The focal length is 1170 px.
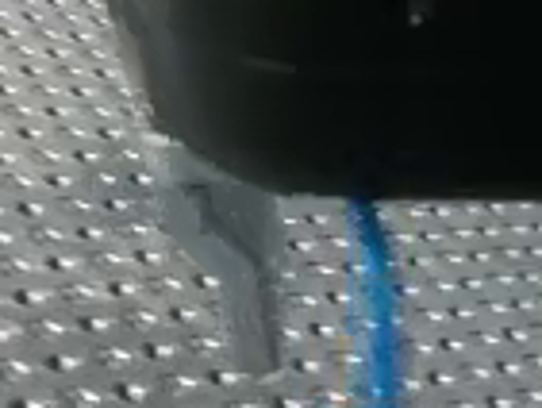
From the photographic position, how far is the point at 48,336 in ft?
1.12

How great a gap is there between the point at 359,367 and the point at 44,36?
20.8 centimetres

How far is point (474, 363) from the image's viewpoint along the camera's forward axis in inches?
14.85

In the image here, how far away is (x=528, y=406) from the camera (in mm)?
366

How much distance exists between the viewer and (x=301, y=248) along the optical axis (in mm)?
408

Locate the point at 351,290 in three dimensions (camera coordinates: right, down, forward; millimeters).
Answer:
(27, 29, 394)

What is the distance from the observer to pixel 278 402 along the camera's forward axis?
339 millimetres

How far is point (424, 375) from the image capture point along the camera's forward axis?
0.36 meters

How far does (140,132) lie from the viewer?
443 millimetres

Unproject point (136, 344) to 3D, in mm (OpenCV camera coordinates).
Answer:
(-39, 41, 343)

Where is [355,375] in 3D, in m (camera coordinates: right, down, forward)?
(0.026, 0.053, 0.356)

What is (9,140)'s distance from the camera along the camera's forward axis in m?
0.41

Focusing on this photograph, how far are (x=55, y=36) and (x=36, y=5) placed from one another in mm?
26

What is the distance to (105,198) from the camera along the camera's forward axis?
1.315 feet
